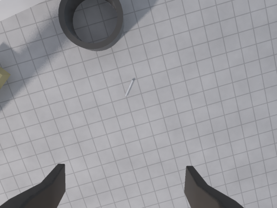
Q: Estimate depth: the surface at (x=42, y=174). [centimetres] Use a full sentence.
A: The distance from the camera to the surface at (x=42, y=174) is 40.7 centimetres.
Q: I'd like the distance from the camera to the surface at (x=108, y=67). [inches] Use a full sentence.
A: Along the camera's viewing axis, the surface at (x=108, y=67) is 14.9 inches out.
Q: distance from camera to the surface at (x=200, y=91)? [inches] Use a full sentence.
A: The distance from the camera to the surface at (x=200, y=91) is 15.4 inches.
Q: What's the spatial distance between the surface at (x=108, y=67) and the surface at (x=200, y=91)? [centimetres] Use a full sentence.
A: From the surface at (x=108, y=67) to the surface at (x=200, y=91) it is 16.7 centimetres.
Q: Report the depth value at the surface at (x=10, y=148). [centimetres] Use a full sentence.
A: From where the picture was taken, the surface at (x=10, y=148) is about 39.6 centimetres away.
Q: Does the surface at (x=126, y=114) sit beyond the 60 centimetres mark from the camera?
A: no
